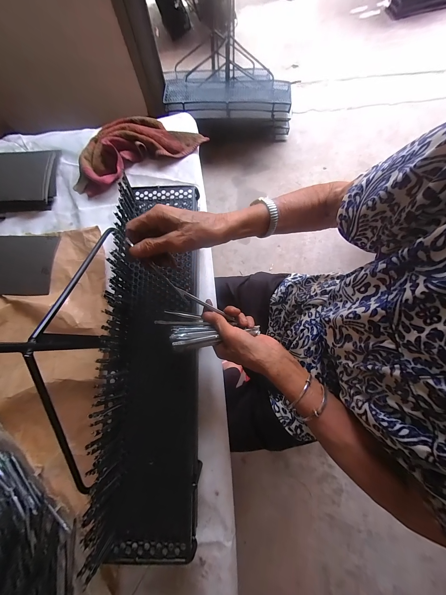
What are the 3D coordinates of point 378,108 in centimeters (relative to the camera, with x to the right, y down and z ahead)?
(102.3, -124.7, 145.2)

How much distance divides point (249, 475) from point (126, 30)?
1.995 metres

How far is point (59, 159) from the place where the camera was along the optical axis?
574 millimetres

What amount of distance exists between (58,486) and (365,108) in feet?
7.447

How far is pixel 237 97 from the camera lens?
3.702 ft

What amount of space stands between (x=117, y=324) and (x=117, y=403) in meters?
0.126

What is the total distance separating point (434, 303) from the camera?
182mm

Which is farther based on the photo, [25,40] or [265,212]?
[25,40]

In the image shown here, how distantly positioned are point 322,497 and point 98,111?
247.8 cm

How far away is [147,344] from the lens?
0.395 m

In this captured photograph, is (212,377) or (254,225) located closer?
(254,225)

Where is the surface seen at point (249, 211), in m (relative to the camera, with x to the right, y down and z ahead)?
(0.040, -0.129, 0.330)

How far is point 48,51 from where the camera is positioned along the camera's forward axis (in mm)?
1160

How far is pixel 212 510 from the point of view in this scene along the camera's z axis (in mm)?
397

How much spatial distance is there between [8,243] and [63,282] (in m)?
0.177

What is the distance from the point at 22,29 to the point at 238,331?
1.821 m

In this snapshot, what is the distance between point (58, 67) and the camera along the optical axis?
1233 millimetres

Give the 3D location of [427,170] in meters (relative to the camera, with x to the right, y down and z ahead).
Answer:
(0.183, -0.113, 0.197)

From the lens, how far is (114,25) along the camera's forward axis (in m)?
1.091

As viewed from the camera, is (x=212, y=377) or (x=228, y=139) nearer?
(x=212, y=377)

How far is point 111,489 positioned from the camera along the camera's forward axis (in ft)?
1.055

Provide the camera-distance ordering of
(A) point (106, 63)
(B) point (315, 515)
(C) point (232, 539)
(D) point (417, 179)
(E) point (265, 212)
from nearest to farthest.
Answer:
1. (D) point (417, 179)
2. (E) point (265, 212)
3. (C) point (232, 539)
4. (B) point (315, 515)
5. (A) point (106, 63)

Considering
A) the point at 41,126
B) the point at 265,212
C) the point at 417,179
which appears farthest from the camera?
the point at 41,126
